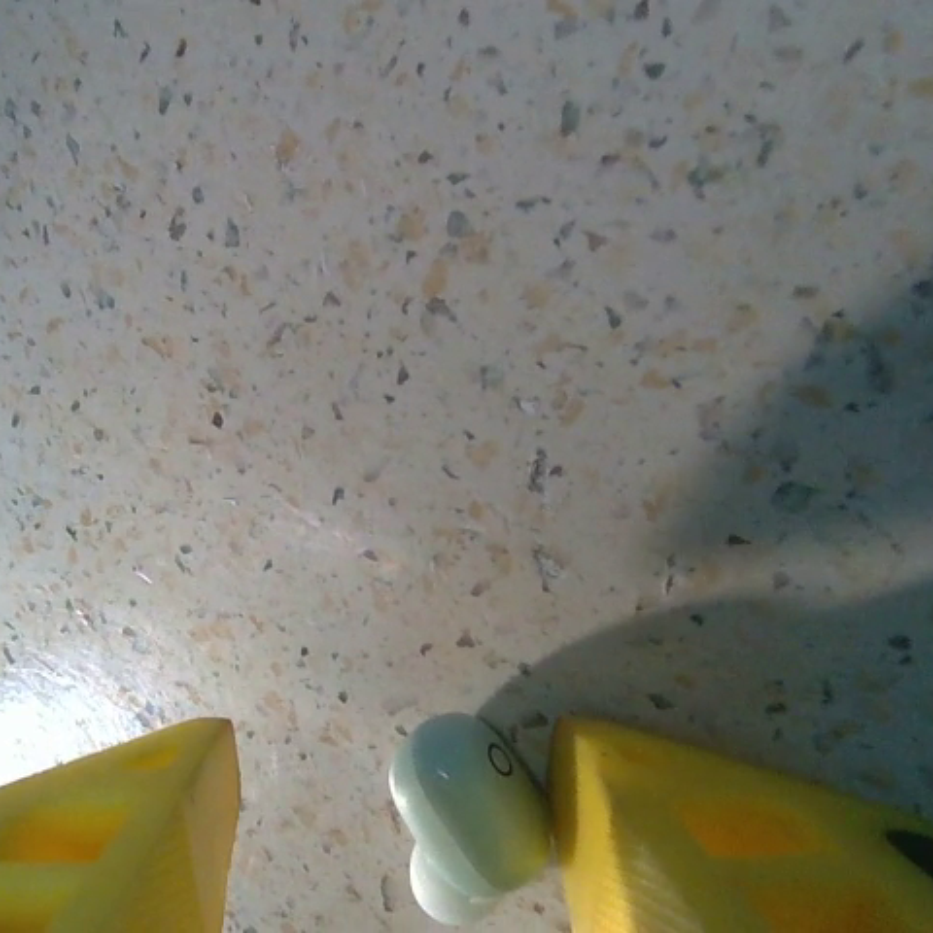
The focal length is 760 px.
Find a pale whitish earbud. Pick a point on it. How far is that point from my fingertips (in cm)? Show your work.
Where the fingertips would meet: pixel (393, 757), depth ~ 9.3 cm
Pale whitish earbud: pixel (471, 807), depth ~ 8.9 cm
Forward = object depth - fingertip depth = 8.9 - 9.3 = -0.4 cm
Right of the fingertips ~ 0.9 cm
Down from the fingertips ~ 0.4 cm
Straight-line distance = sqrt(forward**2 + right**2 + down**2) = sqrt((-0.4)**2 + 0.9**2 + 0.4**2) = 1.1 cm
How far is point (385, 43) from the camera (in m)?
0.086
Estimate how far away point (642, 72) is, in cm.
7.4
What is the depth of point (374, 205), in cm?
9.1
